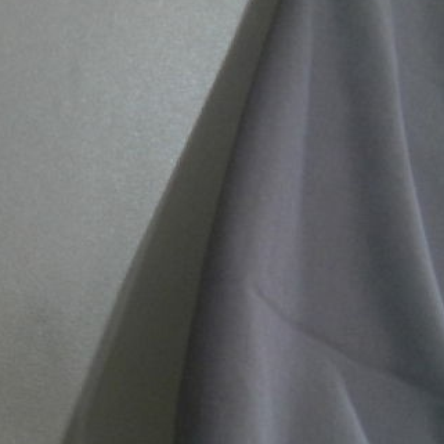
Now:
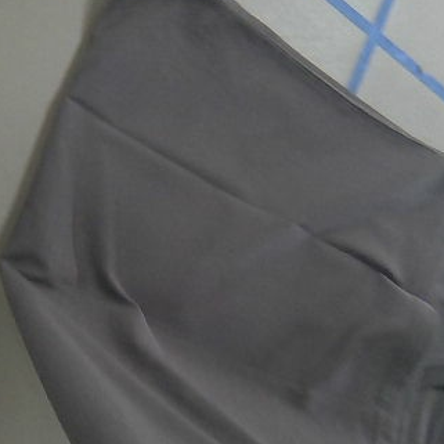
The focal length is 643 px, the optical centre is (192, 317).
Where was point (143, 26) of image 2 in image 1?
out of view
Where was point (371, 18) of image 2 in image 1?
out of view
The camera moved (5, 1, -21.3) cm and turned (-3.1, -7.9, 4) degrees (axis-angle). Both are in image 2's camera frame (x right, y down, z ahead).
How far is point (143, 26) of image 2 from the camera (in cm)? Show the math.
Same point in image 1: out of view, so can't triangulate
Depth by eye ≈ 39.8 cm
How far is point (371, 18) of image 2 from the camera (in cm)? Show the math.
Same point in image 1: out of view, so can't triangulate
Depth by eye ≈ 48.0 cm
